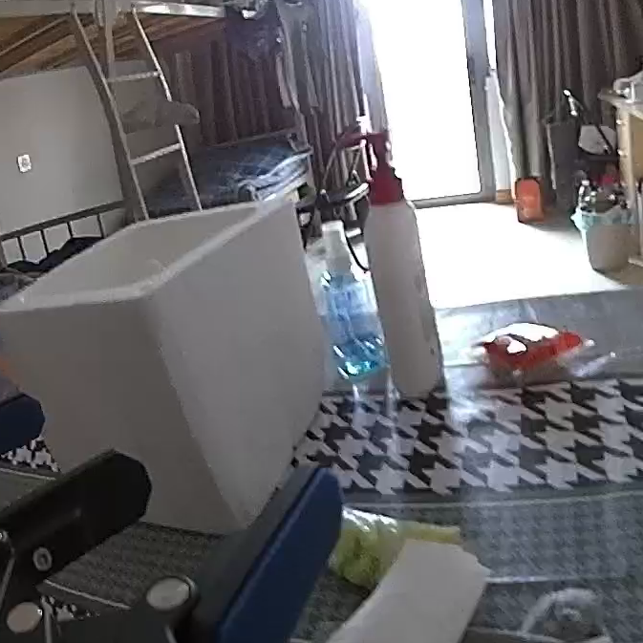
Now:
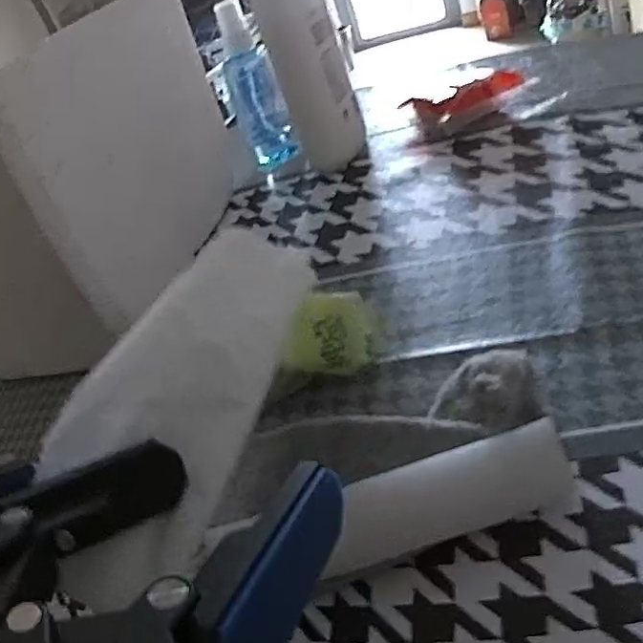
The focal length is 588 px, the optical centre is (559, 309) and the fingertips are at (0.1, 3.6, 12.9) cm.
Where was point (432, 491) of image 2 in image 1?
out of view
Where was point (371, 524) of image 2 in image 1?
out of view
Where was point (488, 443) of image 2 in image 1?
out of view
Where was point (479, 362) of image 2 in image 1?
[563, 599]
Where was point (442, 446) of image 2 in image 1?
out of view
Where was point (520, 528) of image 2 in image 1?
out of view
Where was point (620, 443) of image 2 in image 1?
out of view
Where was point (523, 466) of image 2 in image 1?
out of view
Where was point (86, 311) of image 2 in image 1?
[215, 495]
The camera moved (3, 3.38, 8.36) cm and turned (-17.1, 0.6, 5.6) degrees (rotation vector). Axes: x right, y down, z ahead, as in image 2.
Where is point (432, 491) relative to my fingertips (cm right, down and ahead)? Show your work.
Same point in image 1: out of view, so can't triangulate
Estimated depth ~ 13.8 cm
Right of the camera ~ -3.1 cm
Down from the camera ~ 4.5 cm
From the fingertips = (right, down, depth) - fingertips = (-3.1, 4.5, 13.8) - (0.1, 3.6, 12.9) = (-3.2, 0.9, 0.9) cm
Is that point where the fingertips would close? maybe
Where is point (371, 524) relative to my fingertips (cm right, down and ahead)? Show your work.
Same point in image 1: out of view, so can't triangulate
Estimated depth ~ 13.6 cm
Right of the camera ~ -4.7 cm
Down from the camera ~ 5.4 cm
From the fingertips = (right, down, depth) - fingertips = (-4.7, 5.4, 13.6) - (0.1, 3.6, 12.9) = (-4.8, 1.8, 0.7) cm
Is that point where the fingertips would close? no
